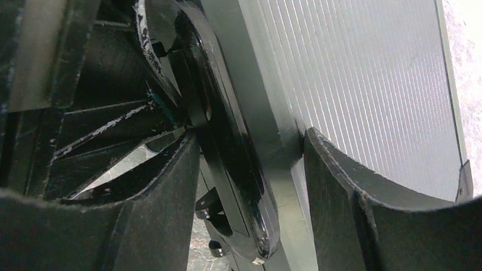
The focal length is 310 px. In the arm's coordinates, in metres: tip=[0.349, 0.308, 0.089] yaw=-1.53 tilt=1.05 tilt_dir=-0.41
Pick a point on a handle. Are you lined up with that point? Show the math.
Handle: at (217, 134)
Spot straight below the gripper: (251, 133)
Offset right in the image ≈ -0.023 m
Offset up in the image ≈ 0.002 m
Image right, in the arm's axes = (cos(yaw), sin(yaw)) = (cos(-1.53), sin(-1.53)) = (0.041, -0.999)
Image up, in the arm's axes = (-sin(yaw), cos(yaw)) = (0.999, 0.041)
Move = offset right × image right + offset up × image up = -0.023 × (0.041, -0.999) + 0.002 × (0.999, 0.041) = (0.001, 0.023) m
New position = tip + move = (0.349, 0.308) + (0.001, 0.023) = (0.350, 0.331) m
Distance to move = √(0.001² + 0.023²) = 0.023 m
Lined up (within 0.02 m)? 0.023 ≥ 0.02, so no
